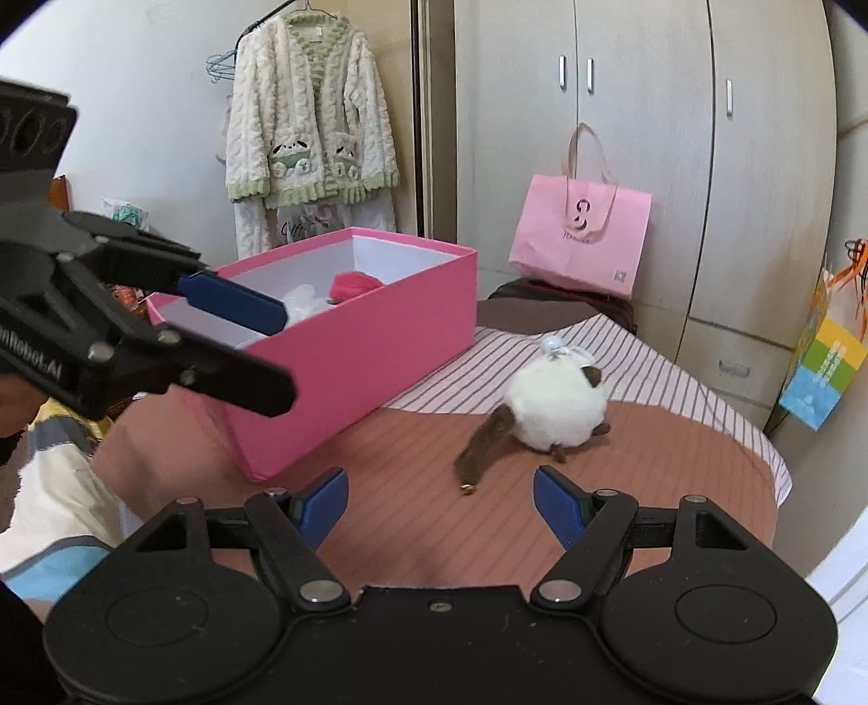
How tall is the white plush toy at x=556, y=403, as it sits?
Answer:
Roughly 6.8 cm
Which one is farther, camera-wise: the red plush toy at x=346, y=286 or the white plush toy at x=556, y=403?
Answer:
The red plush toy
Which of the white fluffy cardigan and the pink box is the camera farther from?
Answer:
The white fluffy cardigan
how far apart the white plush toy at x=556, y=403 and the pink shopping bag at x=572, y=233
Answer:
Roughly 72.8 cm
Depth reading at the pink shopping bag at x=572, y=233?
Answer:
Roughly 87.1 cm
